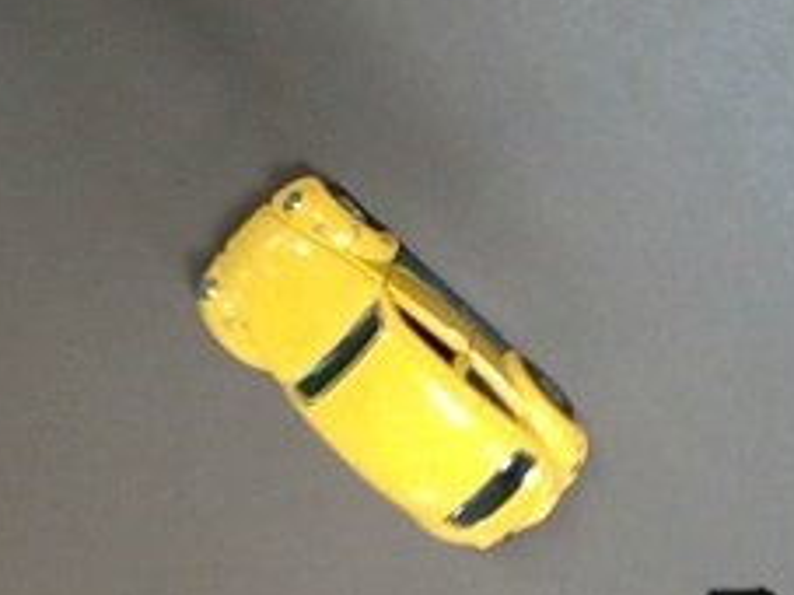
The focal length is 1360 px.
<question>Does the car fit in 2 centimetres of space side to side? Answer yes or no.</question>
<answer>no</answer>
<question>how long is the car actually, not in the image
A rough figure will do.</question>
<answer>Maybe 10 centimetres.</answer>
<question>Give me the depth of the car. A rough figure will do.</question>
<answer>Roughly 31 centimetres.</answer>
